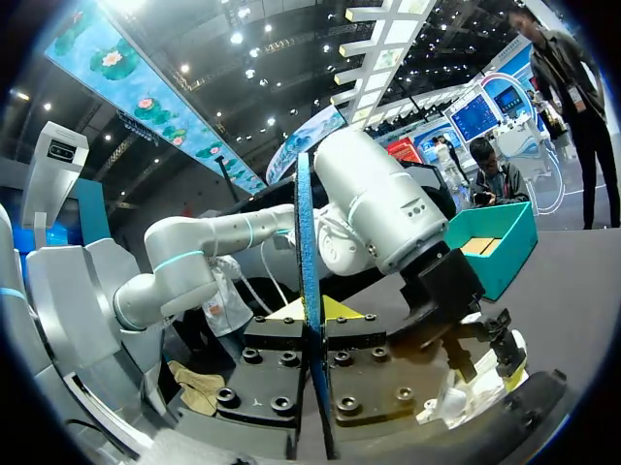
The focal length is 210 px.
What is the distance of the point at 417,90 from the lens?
6306 mm

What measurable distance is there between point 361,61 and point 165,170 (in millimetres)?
7385

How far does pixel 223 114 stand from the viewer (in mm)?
4961

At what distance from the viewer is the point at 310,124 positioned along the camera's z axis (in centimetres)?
642.4

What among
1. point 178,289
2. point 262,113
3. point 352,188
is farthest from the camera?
point 262,113

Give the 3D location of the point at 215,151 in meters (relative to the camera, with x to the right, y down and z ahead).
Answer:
(-3.137, -2.267, 5.703)

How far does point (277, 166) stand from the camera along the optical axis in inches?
253.36

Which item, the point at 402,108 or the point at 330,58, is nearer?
the point at 330,58

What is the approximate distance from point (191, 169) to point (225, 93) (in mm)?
2918

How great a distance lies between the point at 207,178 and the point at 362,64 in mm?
6484

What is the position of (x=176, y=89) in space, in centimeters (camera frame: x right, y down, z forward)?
(-339.9, -327.2, 336.5)

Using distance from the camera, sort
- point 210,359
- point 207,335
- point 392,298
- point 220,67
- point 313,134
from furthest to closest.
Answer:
point 313,134, point 220,67, point 207,335, point 210,359, point 392,298

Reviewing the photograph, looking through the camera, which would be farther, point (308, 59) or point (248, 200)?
point (308, 59)

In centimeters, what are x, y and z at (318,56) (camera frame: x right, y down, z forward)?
(10.4, -479.5, 449.4)

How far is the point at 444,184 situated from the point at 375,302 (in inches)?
112.37

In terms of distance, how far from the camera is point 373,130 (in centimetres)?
708.1

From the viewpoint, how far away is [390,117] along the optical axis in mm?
6935

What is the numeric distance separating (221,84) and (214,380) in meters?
5.928

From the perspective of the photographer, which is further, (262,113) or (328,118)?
(328,118)

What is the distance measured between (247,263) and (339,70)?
627.6cm

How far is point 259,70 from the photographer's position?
4.217m

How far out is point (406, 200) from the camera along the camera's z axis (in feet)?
0.626

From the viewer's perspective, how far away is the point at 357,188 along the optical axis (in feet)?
0.712
